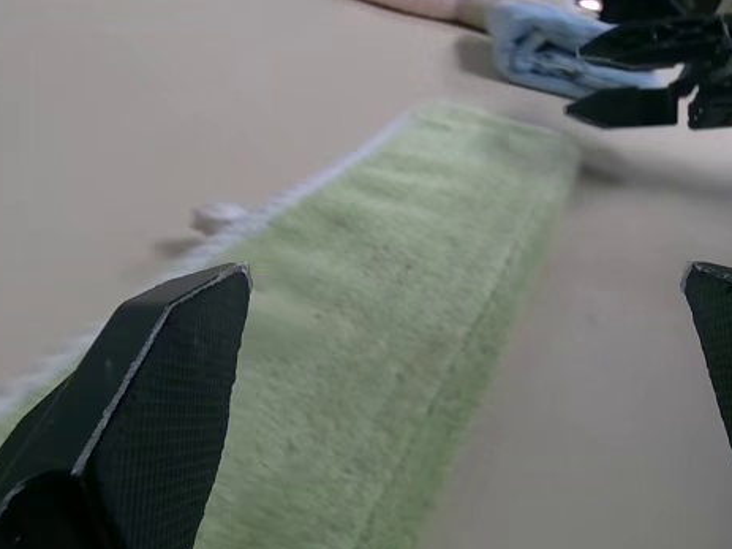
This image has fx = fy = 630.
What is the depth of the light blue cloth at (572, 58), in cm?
50.7
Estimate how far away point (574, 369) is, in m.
0.232
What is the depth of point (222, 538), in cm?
14.9
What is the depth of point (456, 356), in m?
0.222
